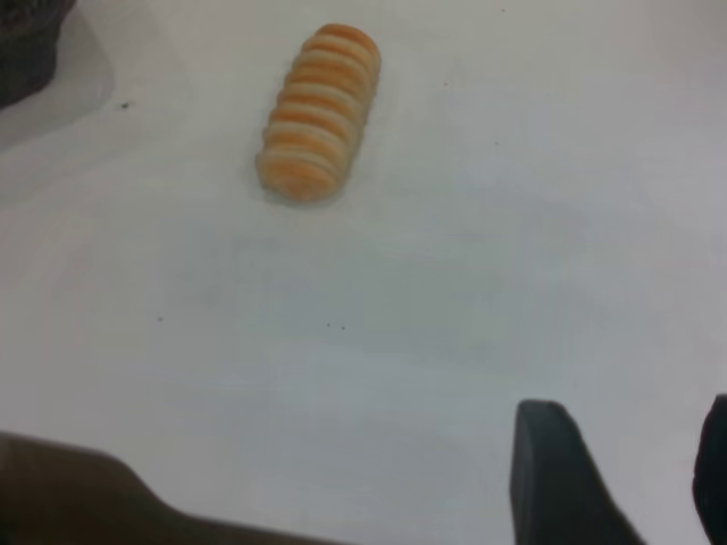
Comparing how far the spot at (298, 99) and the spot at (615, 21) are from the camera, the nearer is the spot at (298, 99).
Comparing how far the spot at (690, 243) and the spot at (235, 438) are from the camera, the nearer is the spot at (235, 438).
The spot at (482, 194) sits 49.7 centimeters from the camera.
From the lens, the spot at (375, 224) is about 47.9 centimeters away.
